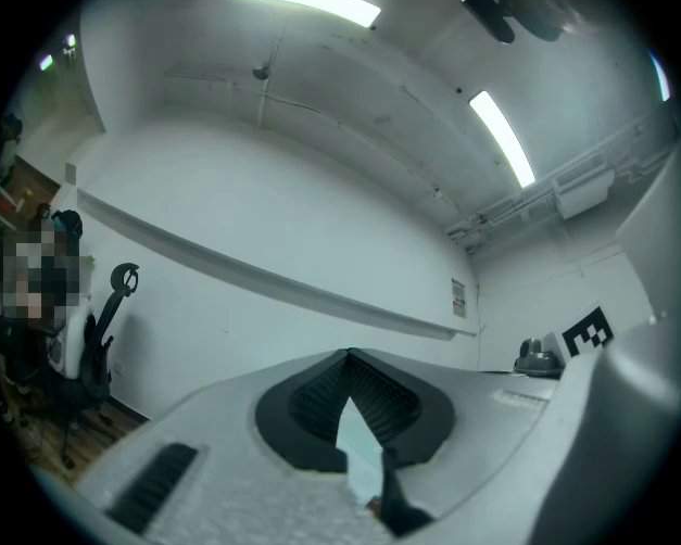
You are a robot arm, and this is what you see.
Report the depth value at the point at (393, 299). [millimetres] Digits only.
1579

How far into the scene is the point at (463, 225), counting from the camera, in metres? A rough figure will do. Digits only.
2.28

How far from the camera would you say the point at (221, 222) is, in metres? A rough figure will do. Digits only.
1.06

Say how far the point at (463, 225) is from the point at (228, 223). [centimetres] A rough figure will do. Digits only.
314

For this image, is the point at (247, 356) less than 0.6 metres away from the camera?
No

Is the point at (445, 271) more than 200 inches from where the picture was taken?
No

